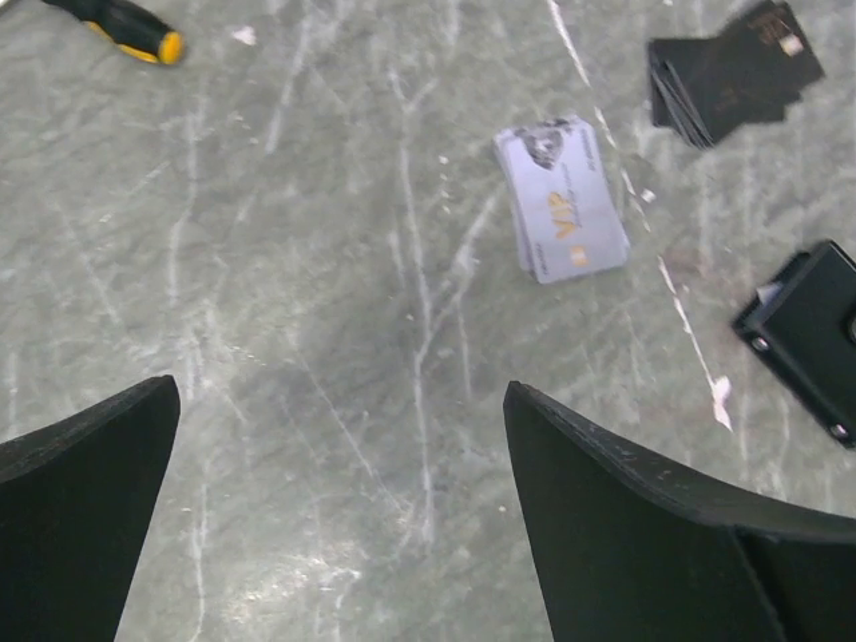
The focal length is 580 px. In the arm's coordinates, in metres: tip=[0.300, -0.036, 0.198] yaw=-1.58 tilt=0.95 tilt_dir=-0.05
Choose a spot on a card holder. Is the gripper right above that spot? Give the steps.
Card holder: pixel (825, 328)
Where the gripper would land: (333, 374)
Error right in the picture ≈ 0.293 m
Error up in the picture ≈ 0.030 m
Picture right, in the arm's axes = (cos(yaw), sin(yaw)) = (cos(-1.58), sin(-1.58)) = (-0.009, -1.000)
Picture up, in the arm's axes = (-sin(yaw), cos(yaw)) = (1.000, -0.009)
Move = error right × picture right + error up × picture up = 0.293 × (-0.009, -1.000) + 0.030 × (1.000, -0.009) = (0.027, -0.293) m
New position = tip + move = (0.300, -0.036) + (0.027, -0.293) = (0.327, -0.329) m
Length of the move = √(0.027² + (-0.293)²) = 0.294 m
Lined up (within 0.02 m)? 0.294 ≥ 0.02, so no
